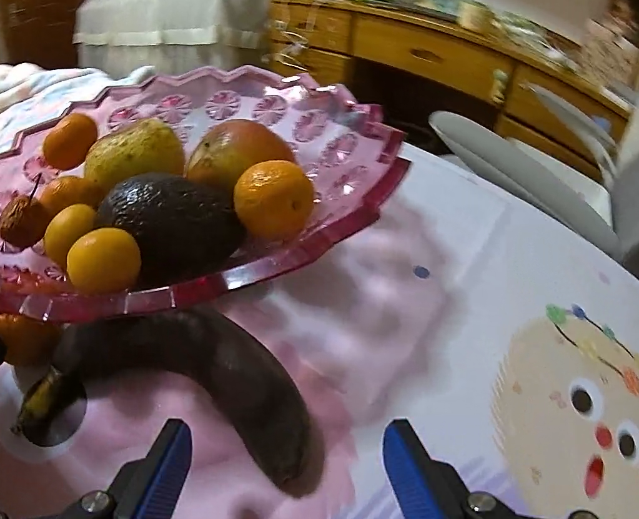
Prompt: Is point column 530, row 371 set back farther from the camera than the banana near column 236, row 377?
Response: yes

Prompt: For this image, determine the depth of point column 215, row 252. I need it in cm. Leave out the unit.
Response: 19.3

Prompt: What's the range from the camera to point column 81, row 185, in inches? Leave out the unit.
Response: 7.9

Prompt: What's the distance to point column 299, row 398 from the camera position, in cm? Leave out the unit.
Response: 14.4

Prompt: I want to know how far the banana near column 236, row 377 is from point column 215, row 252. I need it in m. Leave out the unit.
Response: 0.074

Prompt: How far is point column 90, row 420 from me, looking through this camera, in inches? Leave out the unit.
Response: 5.6

